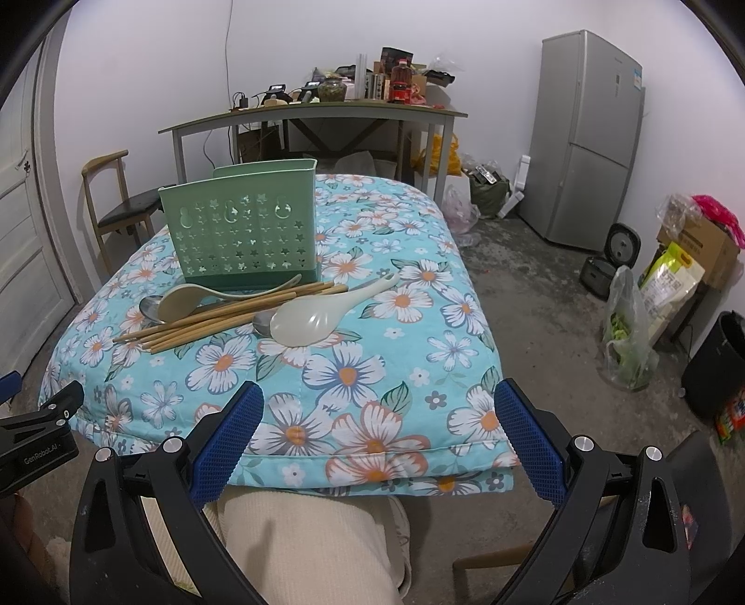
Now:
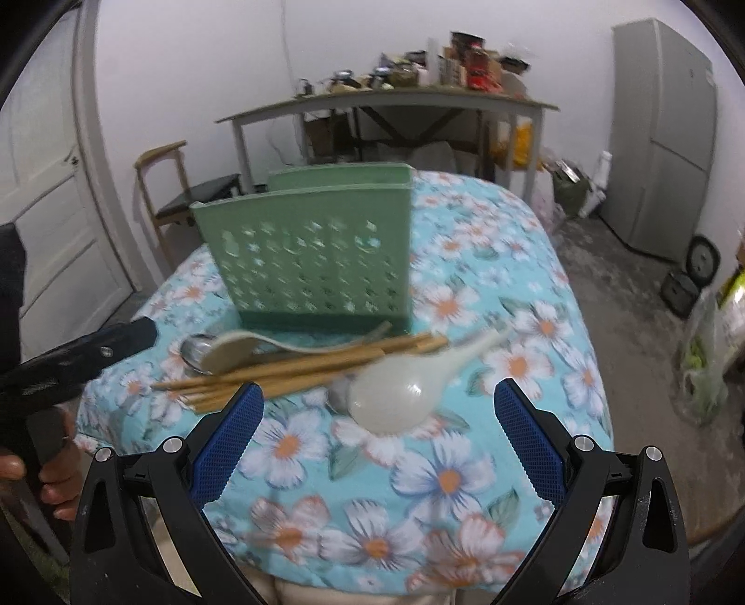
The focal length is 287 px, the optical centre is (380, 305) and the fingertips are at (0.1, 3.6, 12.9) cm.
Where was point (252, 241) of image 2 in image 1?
[201, 215]
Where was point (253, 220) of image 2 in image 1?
[203, 198]
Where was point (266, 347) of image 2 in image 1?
[208, 300]
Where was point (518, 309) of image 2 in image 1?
[405, 265]
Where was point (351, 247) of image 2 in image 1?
[272, 215]
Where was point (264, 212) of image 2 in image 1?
[210, 191]
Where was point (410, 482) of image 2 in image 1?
[317, 378]
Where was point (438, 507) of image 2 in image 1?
[341, 396]
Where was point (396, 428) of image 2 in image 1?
[305, 342]
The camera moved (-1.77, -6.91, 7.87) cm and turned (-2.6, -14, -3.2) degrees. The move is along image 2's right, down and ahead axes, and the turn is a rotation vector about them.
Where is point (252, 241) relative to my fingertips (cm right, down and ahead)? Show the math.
Same point in image 1: (201, 215)
Lens distortion: too large to triangulate
Estimated depth ~ 21.8 cm
Right of the camera ~ -10.7 cm
Down from the camera ~ -5.3 cm
Offset = (right, down, depth) - fingertips = (-10.7, -5.3, 21.8) - (0.1, 3.6, 12.9) = (-10.8, -8.9, 8.9) cm
Between the fingers? no
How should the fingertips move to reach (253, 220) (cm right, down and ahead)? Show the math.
Same point in image 1: (203, 198)
Lens distortion: too large to triangulate
Estimated depth ~ 20.4 cm
Right of the camera ~ -10.0 cm
Down from the camera ~ -6.8 cm
Offset = (right, down, depth) - fingertips = (-10.0, -6.8, 20.4) - (0.1, 3.6, 12.9) = (-10.1, -10.4, 7.5) cm
Between the fingers? no
